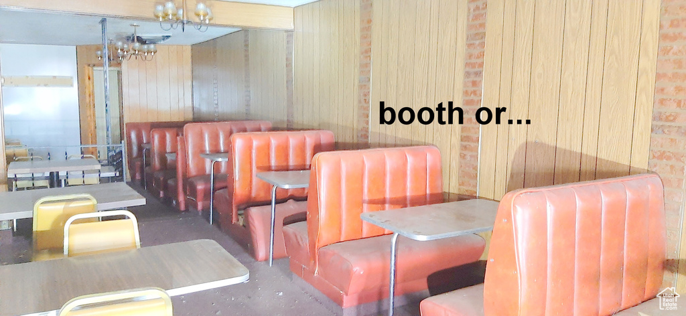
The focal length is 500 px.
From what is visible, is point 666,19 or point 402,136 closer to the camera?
point 666,19

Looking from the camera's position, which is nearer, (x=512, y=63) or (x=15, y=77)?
(x=512, y=63)

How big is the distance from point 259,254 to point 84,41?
698 centimetres

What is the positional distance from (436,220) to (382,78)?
2.31 meters

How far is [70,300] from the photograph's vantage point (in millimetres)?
1481

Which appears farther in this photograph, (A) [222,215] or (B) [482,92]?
(A) [222,215]

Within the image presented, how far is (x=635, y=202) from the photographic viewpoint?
228 cm

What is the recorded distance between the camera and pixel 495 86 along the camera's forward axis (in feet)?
11.7

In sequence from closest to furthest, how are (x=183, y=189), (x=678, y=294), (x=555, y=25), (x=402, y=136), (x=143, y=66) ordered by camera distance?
(x=678, y=294) → (x=555, y=25) → (x=402, y=136) → (x=183, y=189) → (x=143, y=66)

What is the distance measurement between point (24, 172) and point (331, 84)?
121 inches

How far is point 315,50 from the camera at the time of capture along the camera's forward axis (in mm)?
5754

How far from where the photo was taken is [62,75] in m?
9.77

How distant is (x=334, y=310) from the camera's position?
3.21m

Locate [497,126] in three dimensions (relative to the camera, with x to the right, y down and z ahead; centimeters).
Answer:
(109, -22, 357)

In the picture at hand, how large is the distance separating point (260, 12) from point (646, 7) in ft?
14.1

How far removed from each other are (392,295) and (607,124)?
1.59 m

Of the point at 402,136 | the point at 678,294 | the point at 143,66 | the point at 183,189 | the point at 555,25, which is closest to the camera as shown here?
the point at 678,294

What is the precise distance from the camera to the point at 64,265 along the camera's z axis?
197 centimetres

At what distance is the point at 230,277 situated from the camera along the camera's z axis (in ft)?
6.08

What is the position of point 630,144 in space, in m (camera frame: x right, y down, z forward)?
(1.60, -0.07, 2.80)

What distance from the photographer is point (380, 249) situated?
2.97 meters

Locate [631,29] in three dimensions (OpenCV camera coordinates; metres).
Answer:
(1.59, -0.71, 2.77)

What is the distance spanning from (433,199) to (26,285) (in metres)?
2.54
